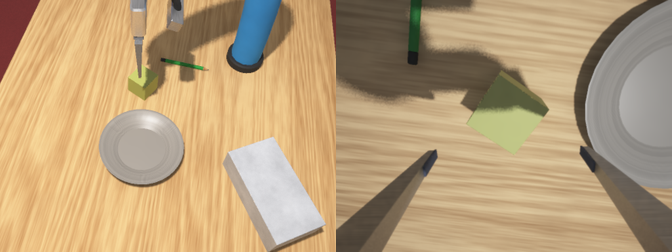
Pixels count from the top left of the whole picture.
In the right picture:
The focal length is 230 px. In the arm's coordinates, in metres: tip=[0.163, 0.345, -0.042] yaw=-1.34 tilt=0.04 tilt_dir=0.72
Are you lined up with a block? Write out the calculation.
Block: at (508, 113)
Where the gripper would land: (508, 125)
Error right in the picture ≈ 0.000 m
Error up in the picture ≈ 0.009 m
Picture right, in the arm's axes = (cos(yaw), sin(yaw)) = (cos(-1.34), sin(-1.34)) = (0.229, -0.973)
Picture up, in the arm's axes = (-sin(yaw), cos(yaw)) = (0.973, 0.229)
Move = error right × picture right + error up × picture up = 0.000 × (0.229, -0.973) + 0.009 × (0.973, 0.229) = (0.009, 0.002) m
Target = tip + move = (0.163, 0.345) + (0.009, 0.002) = (0.172, 0.347) m
Length of the move = √(0.009² + 0.002²) = 0.009 m
Lined up (within 0.02 m)? 0.009 < 0.02, so yes
